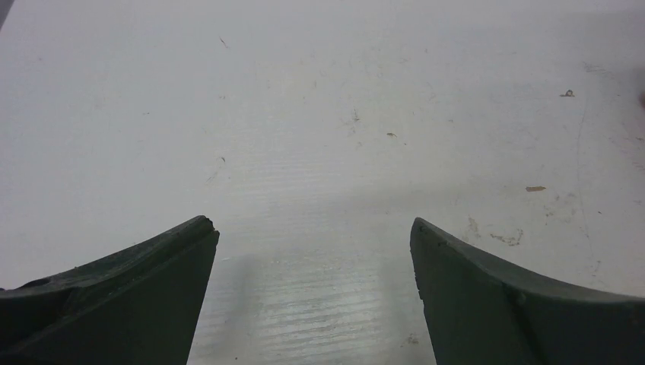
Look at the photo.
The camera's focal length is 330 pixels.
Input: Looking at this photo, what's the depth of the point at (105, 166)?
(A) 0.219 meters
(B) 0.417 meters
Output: (A) 0.219 meters
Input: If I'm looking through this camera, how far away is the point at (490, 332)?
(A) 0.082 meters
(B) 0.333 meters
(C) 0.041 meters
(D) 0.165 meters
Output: (A) 0.082 meters
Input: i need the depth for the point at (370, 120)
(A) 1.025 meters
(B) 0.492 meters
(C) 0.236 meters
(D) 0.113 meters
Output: (C) 0.236 meters
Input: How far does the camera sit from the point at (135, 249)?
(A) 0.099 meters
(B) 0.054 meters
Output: (A) 0.099 meters
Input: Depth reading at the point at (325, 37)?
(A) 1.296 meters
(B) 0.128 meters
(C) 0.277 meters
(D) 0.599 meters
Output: (C) 0.277 meters
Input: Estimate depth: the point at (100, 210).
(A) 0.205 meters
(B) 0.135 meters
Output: (A) 0.205 meters
